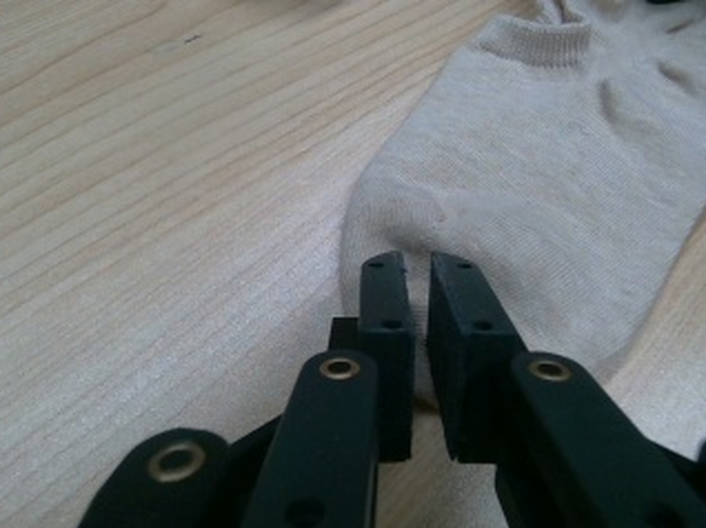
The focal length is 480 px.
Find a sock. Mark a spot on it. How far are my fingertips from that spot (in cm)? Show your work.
Where the fingertips would meet: at (409, 298), depth ~ 11.4 cm
Sock: at (547, 171), depth ~ 13.5 cm
Ahead = object depth - fingertip depth = 13.5 - 11.4 = 2.1 cm
Right of the fingertips ~ 4.0 cm
Down from the fingertips ~ -3.4 cm
Total distance = sqrt(ahead**2 + right**2 + down**2) = sqrt(2.1**2 + 4.0**2 + (-3.4)**2) = 5.7 cm
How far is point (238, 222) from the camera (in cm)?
12.6
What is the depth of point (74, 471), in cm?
9.8
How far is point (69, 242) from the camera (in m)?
0.12
